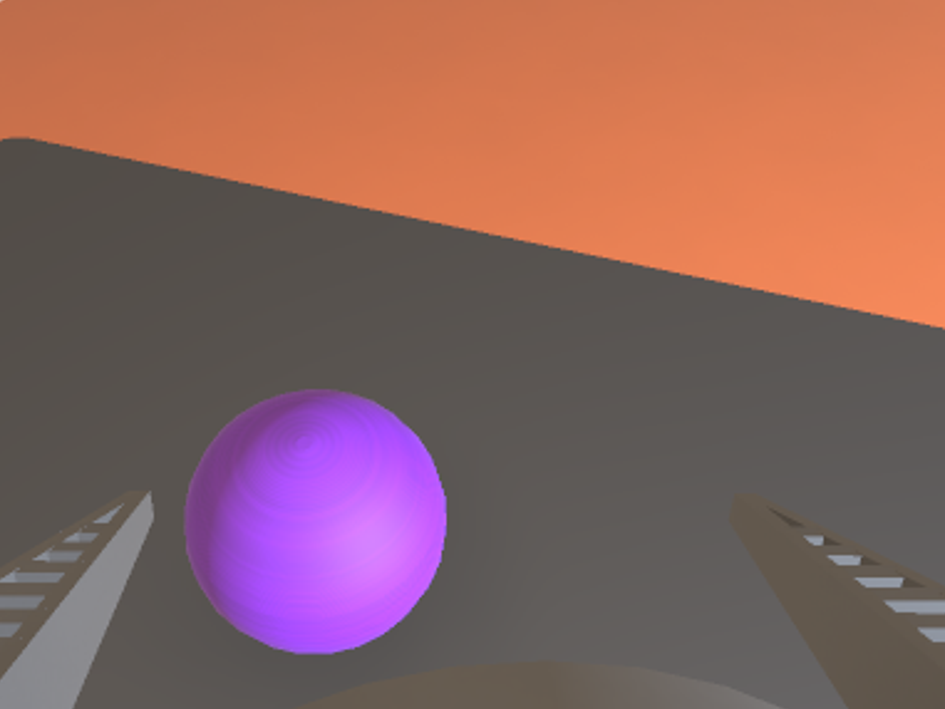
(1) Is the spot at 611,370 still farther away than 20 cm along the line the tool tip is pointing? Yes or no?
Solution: no
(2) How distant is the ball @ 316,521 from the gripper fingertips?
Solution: around 4.0 cm
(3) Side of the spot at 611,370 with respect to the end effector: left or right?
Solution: right
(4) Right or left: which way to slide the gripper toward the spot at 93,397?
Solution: left
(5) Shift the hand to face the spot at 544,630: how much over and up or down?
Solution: 3.6 cm to the right; 7.5 cm down
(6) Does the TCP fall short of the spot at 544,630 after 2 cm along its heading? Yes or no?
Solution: yes
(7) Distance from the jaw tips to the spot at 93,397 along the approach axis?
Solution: around 13.0 cm
